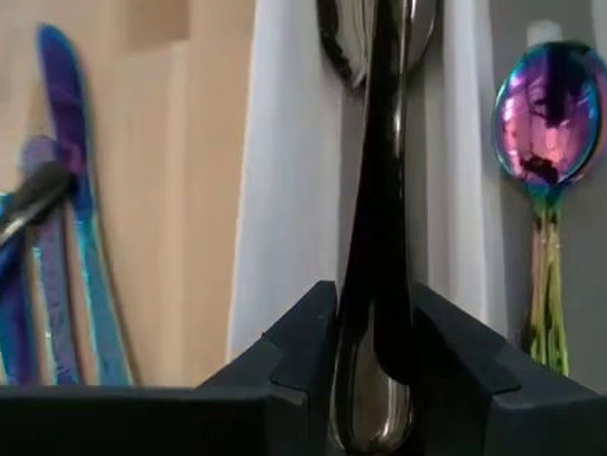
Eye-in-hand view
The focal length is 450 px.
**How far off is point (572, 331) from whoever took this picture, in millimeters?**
132mm

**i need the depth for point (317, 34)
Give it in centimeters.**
17cm

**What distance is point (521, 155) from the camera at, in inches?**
6in

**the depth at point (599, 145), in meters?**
0.13m

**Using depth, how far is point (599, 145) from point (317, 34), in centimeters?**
10cm

